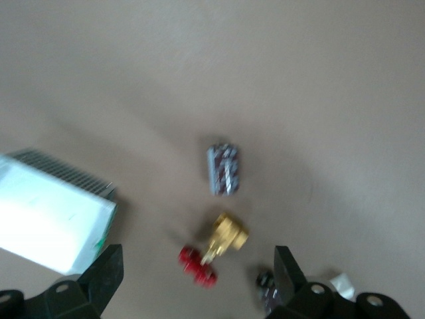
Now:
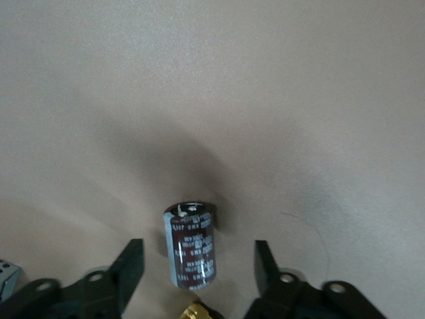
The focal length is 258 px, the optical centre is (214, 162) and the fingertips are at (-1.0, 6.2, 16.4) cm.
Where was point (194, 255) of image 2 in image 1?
[225, 173]
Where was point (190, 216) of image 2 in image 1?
[224, 148]
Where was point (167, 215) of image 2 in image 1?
[210, 150]
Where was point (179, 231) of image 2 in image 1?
[217, 158]
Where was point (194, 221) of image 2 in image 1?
[226, 151]
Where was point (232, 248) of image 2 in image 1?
[248, 176]
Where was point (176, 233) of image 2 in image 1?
[215, 160]
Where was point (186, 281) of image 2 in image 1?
[220, 191]
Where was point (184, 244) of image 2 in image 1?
[219, 167]
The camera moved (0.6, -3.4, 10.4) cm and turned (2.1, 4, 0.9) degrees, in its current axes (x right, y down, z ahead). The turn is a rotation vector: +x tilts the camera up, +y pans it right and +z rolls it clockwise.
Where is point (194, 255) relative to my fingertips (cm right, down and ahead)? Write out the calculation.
In image 1: (225, 173)
Lens distortion: small
Corrected for the turn = (225, 173) rotated by (-2.1, -4, -0.9) degrees = (207, 182)
Disparity in y = 182 - 255 = -73 px
Pixels from centre = 182 - 162 = 20 px
Depth = (focal length * move down - pixels from centre * move ahead) / disparity = (258 * (-3.4) - 20 * 10.4) / (-73) = (-877.2 - 208) / (-73) = -1085.2 / (-73) = 14.9 cm
Right of the camera = (x - centre x) * depth / focal length = (194 - 214) * 14.9 / 258 = -1.2 cm
Down from the camera = (y - centre y) * depth / focal length = (255 - 162) * 14.9 / 258 = 5.4 cm
Offset = (right, down, depth) - fingertips = (-1.2, 5.4, 14.9) - (-1.0, 6.2, 16.4) = (-0.2, -0.8, -1.5) cm
Between the fingers? maybe
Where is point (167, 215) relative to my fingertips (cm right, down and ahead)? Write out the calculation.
In image 1: (210, 150)
Lens distortion: small
Corrected for the turn = (210, 150) rotated by (-2.1, -4, -0.9) degrees = (192, 160)
Disparity in y = 160 - 215 = -55 px
Pixels from centre = 160 - 162 = -2 px
Depth = (focal length * move down - pixels from centre * move ahead) / disparity = (258 * (-3.4) - (-2) * 10.4) / (-55) = (-877.2 - (-20.8)) / (-55) = -856.4 / (-55) = 15.6 cm
Right of the camera = (x - centre x) * depth / focal length = (167 - 214) * 15.6 / 258 = -2.8 cm
Down from the camera = (y - centre y) * depth / focal length = (215 - 162) * 15.6 / 258 = 3.2 cm
Offset = (right, down, depth) - fingertips = (-2.8, 3.2, 15.6) - (-1.0, 6.2, 16.4) = (-1.8, -3.0, -0.8) cm
Between the fingers? no
